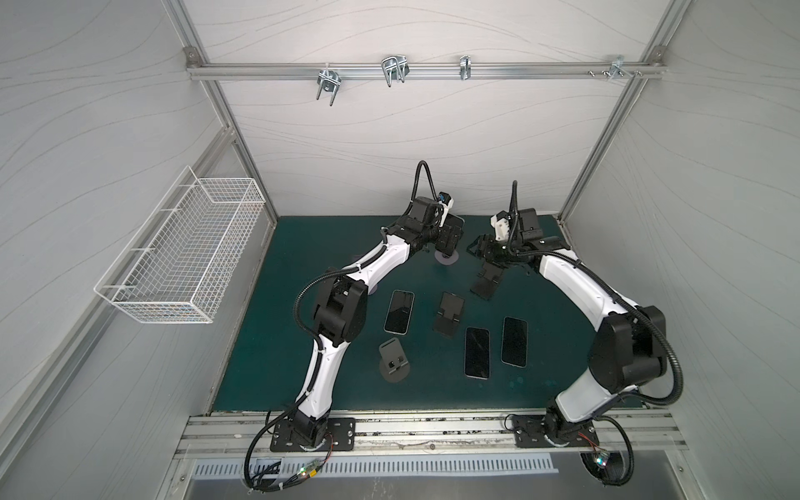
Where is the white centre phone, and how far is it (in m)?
(391, 323), 0.934 m
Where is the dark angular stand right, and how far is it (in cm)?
(485, 286), 102.0 cm
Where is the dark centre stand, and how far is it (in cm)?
(448, 316), 91.5 cm
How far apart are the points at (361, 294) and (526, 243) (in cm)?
37.0
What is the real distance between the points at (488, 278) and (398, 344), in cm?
38.3
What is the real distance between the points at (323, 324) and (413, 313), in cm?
41.9
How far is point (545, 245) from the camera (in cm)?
63.9
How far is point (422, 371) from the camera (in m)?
0.860
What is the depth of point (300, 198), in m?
1.201
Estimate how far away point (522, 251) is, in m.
0.656
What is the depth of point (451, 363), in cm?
87.6
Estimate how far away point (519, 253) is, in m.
0.653
